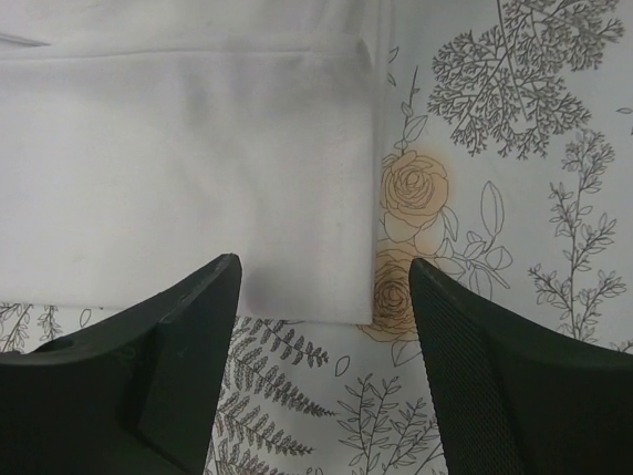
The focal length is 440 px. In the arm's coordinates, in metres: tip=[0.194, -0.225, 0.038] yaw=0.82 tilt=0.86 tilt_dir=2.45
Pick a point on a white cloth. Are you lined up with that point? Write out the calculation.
White cloth: at (133, 165)
Where the gripper would land if it went straight down: (325, 258)
Gap right in the picture ≈ -0.078 m
Gap up in the picture ≈ 0.037 m
Picture right, in the arm's axes = (cos(yaw), sin(yaw)) = (cos(0.82), sin(0.82)) = (0.682, 0.731)
Picture up, in the arm's axes = (-sin(yaw), cos(yaw)) = (-0.731, 0.682)
Move = gap right × picture right + gap up × picture up = -0.078 × (0.682, 0.731) + 0.037 × (-0.731, 0.682) = (-0.080, -0.032) m
New position = tip + move = (0.194, -0.225) + (-0.080, -0.032) = (0.114, -0.257) m
Distance to move = √((-0.080)² + (-0.032)²) = 0.086 m
Lined up (within 0.02 m)? 0.086 ≥ 0.02, so no
